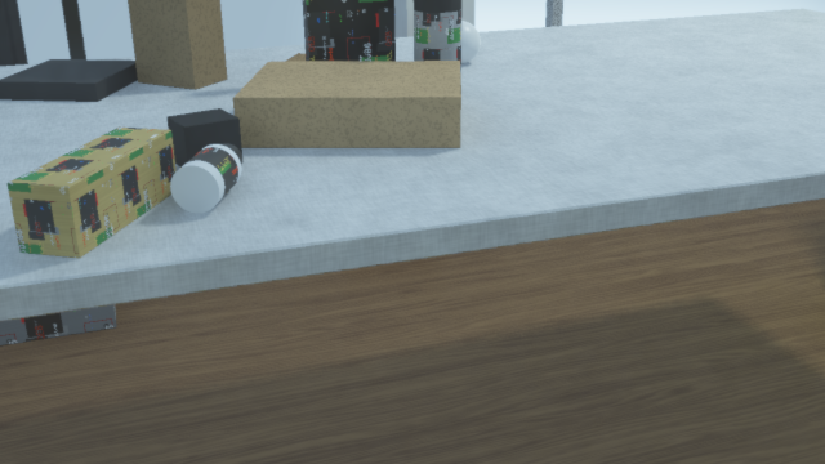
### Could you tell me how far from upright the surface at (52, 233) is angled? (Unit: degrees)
0°

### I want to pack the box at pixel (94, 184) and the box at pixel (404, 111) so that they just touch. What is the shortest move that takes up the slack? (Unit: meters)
0.144 m

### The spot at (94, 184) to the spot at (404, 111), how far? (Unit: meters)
0.364 m

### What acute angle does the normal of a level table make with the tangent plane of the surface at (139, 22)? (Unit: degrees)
0°

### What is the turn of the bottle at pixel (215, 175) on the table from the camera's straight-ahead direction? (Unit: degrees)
8°

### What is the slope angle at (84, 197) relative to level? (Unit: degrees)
90°

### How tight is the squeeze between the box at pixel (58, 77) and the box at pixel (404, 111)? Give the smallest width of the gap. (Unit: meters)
0.240 m

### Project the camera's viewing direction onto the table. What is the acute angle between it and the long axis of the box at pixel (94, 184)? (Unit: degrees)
14°

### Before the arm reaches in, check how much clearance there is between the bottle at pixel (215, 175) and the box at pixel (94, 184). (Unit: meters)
0.018 m

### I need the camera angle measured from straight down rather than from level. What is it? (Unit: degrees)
68°

